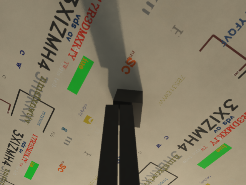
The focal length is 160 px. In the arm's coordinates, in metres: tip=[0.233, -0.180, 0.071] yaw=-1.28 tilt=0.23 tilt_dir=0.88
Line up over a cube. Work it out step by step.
Cube: at (130, 99)
Going straight down, the gripper lands at: (119, 107)
Offset right in the picture ~ 0.009 m
Offset up in the picture ~ 0.006 m
Picture right, in the arm's axes = (cos(yaw), sin(yaw)) = (cos(-1.28), sin(-1.28)) = (0.287, -0.958)
Picture up, in the arm's axes = (-sin(yaw), cos(yaw)) = (0.958, 0.287)
Move = offset right * picture right + offset up * picture up = 0.009 * (0.287, -0.958) + 0.006 * (0.958, 0.287) = (0.008, -0.007) m
New position = tip + move = (0.233, -0.180) + (0.008, -0.007) = (0.241, -0.187) m
Distance to move = sqrt(0.008**2 + (-0.007)**2) = 0.011 m
Lined up to begin with (within 0.02 m)? 0.011 < 0.02, so yes
